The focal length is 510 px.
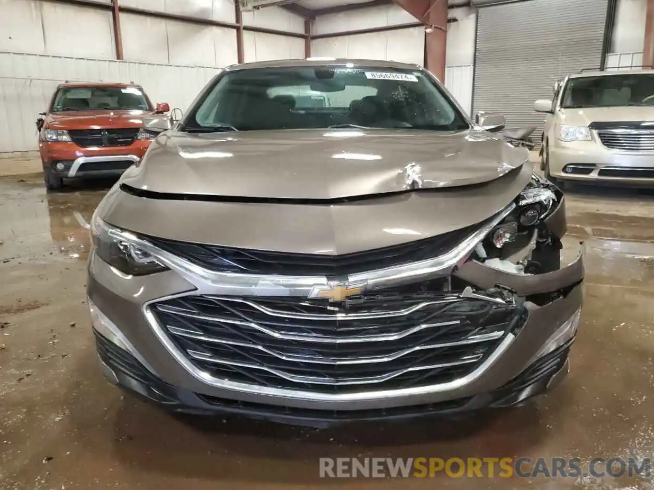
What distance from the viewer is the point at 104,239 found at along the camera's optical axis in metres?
1.44

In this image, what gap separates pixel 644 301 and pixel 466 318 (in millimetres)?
2000

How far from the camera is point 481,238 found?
4.35 feet

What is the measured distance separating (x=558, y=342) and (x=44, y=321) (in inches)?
94.0

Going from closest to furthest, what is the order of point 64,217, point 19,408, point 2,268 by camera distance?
point 19,408 → point 2,268 → point 64,217

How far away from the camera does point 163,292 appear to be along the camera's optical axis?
51.1 inches

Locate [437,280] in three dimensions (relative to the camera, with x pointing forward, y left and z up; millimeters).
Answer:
(1286, -280, -90)

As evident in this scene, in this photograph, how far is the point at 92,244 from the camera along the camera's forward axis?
1534 mm

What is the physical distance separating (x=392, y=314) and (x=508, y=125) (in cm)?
1281

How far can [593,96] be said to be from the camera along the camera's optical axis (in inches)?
236

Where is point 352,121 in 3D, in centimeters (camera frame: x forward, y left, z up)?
(233, -12, 57)

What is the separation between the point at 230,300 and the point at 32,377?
128 cm

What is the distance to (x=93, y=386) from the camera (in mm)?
1970

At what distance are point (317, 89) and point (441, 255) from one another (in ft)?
5.19

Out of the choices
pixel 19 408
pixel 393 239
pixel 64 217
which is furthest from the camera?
pixel 64 217

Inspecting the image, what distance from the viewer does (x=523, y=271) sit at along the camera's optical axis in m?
1.43

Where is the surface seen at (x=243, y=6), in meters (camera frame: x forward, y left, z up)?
(13.77, 2.27, 6.52)

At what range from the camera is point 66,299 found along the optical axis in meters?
2.87

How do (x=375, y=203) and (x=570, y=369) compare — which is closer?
(x=375, y=203)

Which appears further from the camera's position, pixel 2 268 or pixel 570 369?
pixel 2 268

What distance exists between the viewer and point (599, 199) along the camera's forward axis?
5.69 m

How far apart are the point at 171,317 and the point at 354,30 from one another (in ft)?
52.2

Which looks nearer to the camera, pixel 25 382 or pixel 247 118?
pixel 25 382
